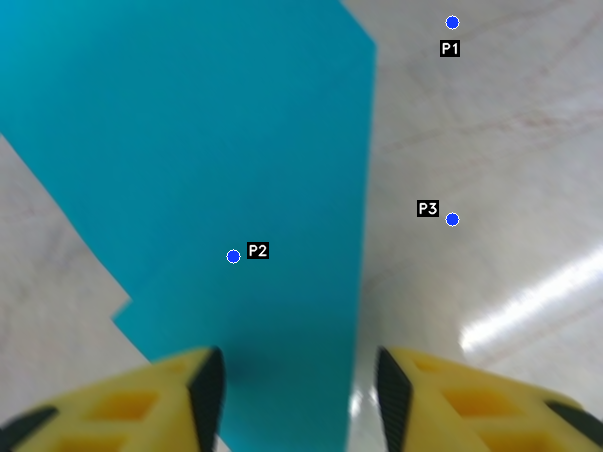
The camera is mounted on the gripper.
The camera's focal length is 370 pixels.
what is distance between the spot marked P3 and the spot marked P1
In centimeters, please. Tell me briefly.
Roughly 5.6cm in a straight line.
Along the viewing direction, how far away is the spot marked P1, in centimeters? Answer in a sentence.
Its depth is about 10.4cm.
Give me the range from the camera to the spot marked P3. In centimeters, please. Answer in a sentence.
The depth is 10.8cm.
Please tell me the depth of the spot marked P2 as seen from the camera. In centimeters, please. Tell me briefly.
Looks like 11.9cm.
